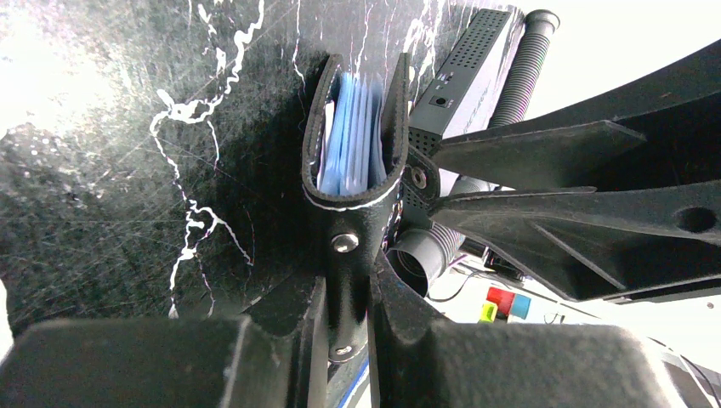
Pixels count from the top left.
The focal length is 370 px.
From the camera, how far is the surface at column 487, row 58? about 26.1 cm
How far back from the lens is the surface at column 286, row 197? about 13.5 cm
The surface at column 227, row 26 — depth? about 8.7 cm
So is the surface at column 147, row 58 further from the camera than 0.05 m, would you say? yes
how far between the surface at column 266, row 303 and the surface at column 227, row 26 about 6.6 cm
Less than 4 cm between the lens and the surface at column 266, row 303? no
